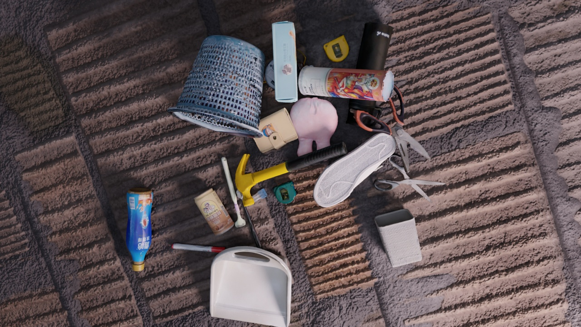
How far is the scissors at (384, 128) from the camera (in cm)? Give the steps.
Edges: (393, 87), (430, 159)
Real span parallel to the image plane ≈ 18.6 cm
Apparent span = √((430 − 393)² + (159 − 87)²) = 81 px
Focal length ≈ 420 px
Distance from the camera = focal length × real span ÷ apparent span = 420 × 18.6 ÷ 81 = 96.4 cm
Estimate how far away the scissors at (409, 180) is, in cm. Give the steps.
Edges: (394, 153), (445, 184)
Real span parallel to the image plane ≈ 15.0 cm
Apparent span = √((445 − 394)² + (184 − 153)²) = 60 px
Distance from the camera = focal length × real span ÷ apparent span = 420 × 15.0 ÷ 60 = 105.0 cm
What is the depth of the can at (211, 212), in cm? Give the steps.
Edges: (202, 192), (226, 232)
Real span parallel to the image plane ≈ 11.9 cm
Apparent span = √((226 − 202)² + (232 − 192)²) = 47 px
Distance from the camera = focal length × real span ÷ apparent span = 420 × 11.9 ÷ 47 = 106.3 cm
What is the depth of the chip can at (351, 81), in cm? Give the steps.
Edges: (298, 78), (393, 86)
Real span parallel to the image plane ≈ 22.3 cm
Apparent span = √((393 − 298)² + (86 − 78)²) = 95 px
Distance from the camera = focal length × real span ÷ apparent span = 420 × 22.3 ÷ 95 = 98.6 cm
